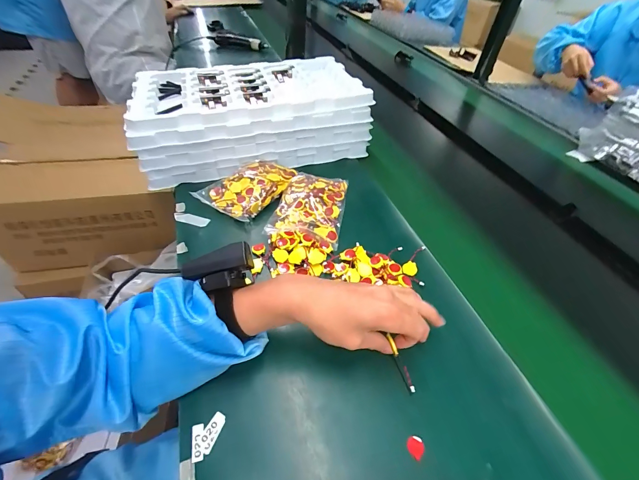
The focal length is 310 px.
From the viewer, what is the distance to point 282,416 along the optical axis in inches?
12.05

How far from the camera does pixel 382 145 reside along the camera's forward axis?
67.5 centimetres

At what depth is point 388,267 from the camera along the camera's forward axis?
43.5 cm

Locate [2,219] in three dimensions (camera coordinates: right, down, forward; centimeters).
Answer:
(-84.9, -5.5, 82.4)

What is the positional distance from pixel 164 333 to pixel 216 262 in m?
0.082

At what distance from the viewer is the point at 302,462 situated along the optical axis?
0.921ft

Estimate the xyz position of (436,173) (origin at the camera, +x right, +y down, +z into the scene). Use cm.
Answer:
(35.1, -20.1, 92.7)

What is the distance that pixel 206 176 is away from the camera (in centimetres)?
58.1

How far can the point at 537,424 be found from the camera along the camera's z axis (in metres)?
0.303

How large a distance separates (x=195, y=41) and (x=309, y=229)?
1.132 m

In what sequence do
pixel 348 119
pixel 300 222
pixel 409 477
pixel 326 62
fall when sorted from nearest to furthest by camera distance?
1. pixel 409 477
2. pixel 300 222
3. pixel 348 119
4. pixel 326 62

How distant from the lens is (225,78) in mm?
644

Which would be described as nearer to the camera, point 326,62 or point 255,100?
point 255,100

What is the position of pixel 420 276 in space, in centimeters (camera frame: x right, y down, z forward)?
(14.2, 5.2, 43.3)

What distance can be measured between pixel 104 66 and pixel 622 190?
186.1 cm

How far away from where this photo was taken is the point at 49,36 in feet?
4.951

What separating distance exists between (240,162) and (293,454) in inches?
18.52

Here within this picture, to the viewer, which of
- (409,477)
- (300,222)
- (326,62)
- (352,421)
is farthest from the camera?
(326,62)

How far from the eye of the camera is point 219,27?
4.760ft

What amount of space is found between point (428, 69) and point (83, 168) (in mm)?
1251

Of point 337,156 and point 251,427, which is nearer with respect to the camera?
point 251,427

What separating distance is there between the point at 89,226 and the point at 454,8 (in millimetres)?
1863
